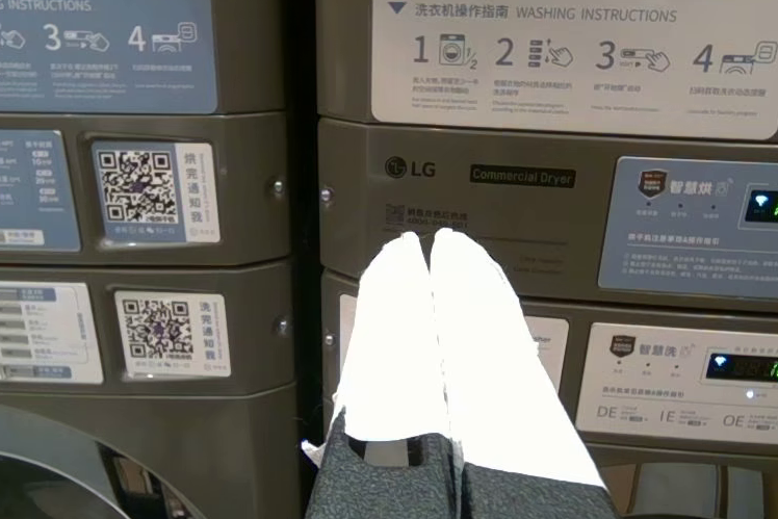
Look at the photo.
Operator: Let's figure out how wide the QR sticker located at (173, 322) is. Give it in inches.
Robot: 3.8 in
